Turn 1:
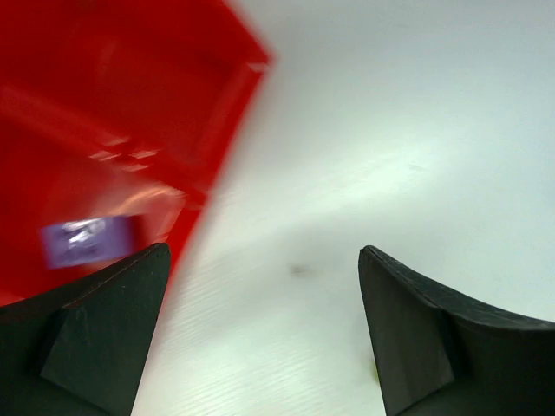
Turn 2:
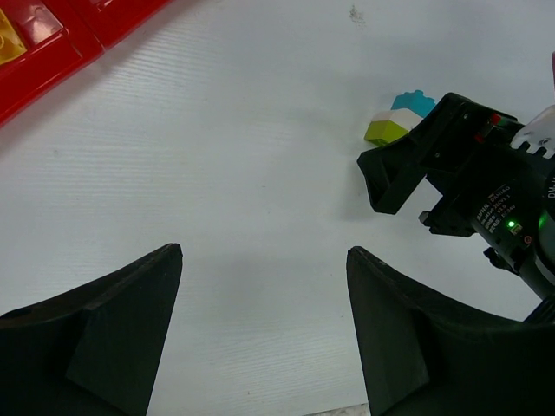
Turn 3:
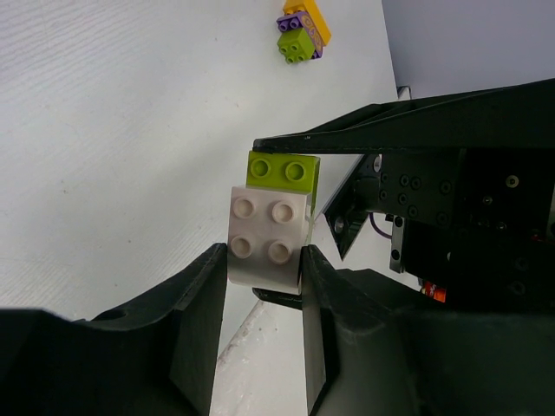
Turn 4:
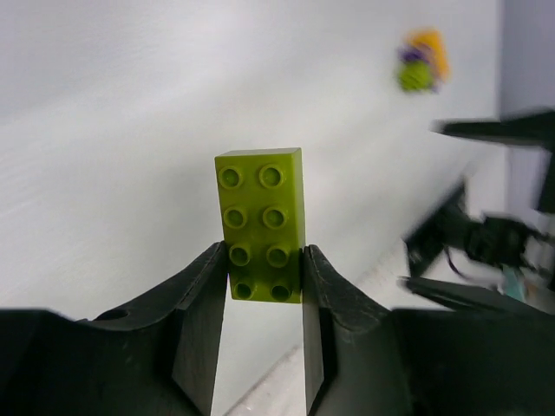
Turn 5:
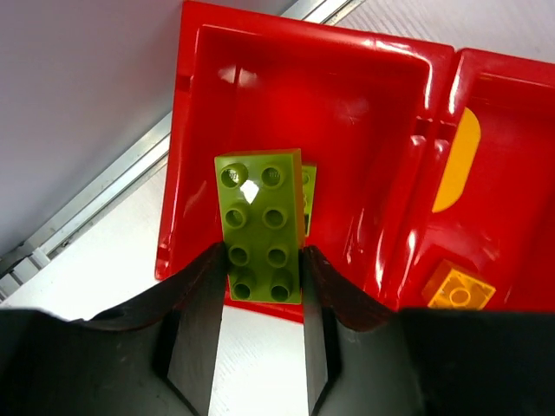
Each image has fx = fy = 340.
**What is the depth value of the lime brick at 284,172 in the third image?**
15.0 cm.

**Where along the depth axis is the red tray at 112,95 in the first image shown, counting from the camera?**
28.5 cm.

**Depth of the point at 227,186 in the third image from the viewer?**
37.8 cm.

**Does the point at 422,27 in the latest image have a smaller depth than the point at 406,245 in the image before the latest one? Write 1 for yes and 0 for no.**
1

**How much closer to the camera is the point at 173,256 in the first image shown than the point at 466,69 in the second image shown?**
12.1 cm.

